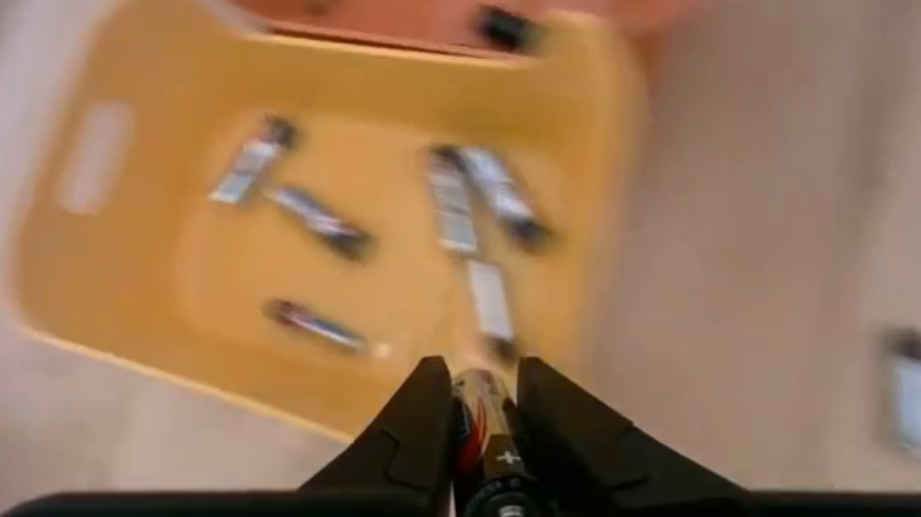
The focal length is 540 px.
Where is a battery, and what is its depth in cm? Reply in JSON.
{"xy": [346, 239], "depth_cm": 24.7}
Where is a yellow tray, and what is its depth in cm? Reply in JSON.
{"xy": [154, 266], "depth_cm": 25.4}
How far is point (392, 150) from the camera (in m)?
0.251
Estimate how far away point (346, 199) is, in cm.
25.3
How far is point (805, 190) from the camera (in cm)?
21.2
